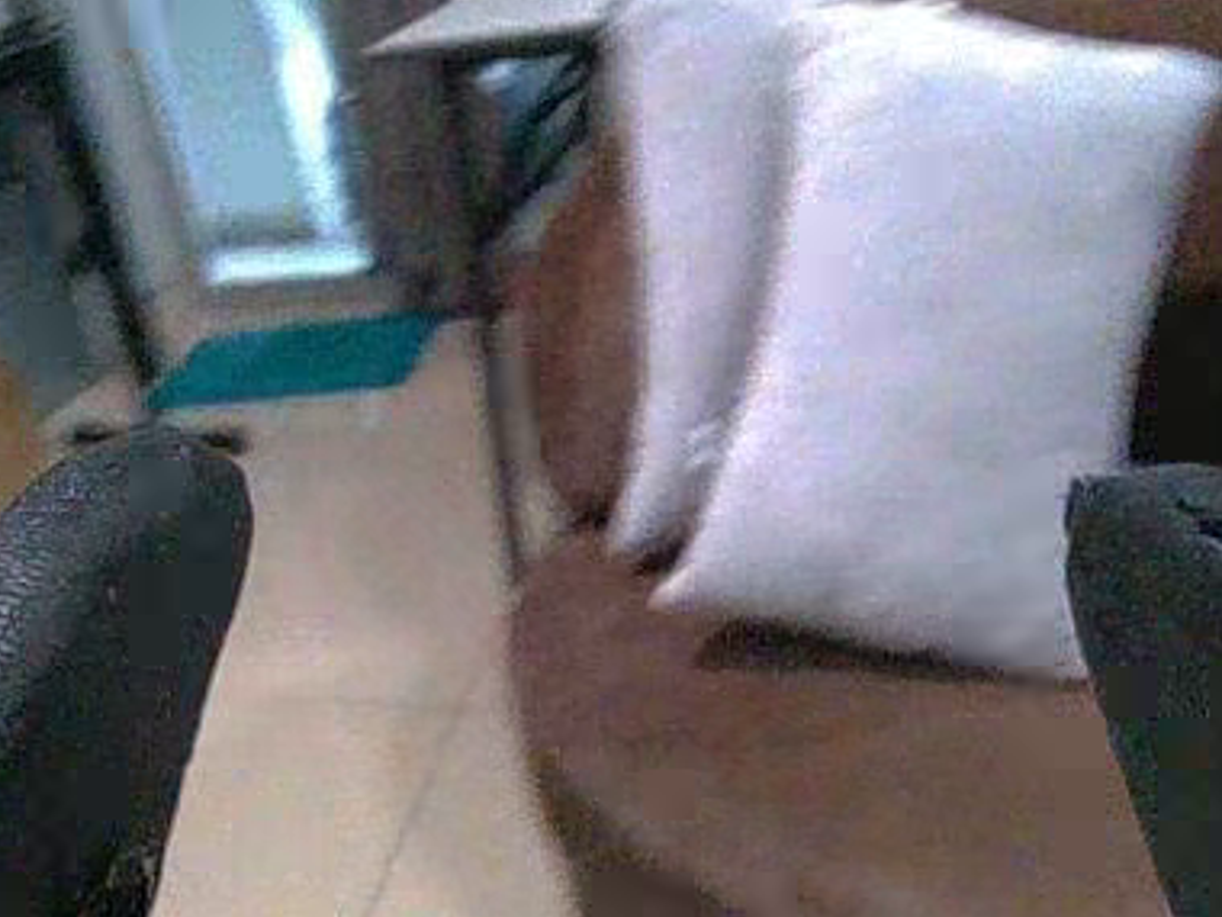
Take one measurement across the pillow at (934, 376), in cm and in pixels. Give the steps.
Physical size ≈ 40.8 cm
Edges: (871, 646), (1018, 26)
Size in the image = sqrt((1018 - 871)^2 + (646 - 26)^2) = 637 px
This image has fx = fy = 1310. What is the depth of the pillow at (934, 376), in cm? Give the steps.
Distance = focal length * physical size / size in the image = 1310 * 40.8 / 637 = 83.9 cm
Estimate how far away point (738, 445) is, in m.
0.834
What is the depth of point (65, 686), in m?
0.068
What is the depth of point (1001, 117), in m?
0.811
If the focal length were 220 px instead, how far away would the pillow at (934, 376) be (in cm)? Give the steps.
Distance = focal length * physical size / size in the image = 220 * 40.8 / 637 = 14.1 cm
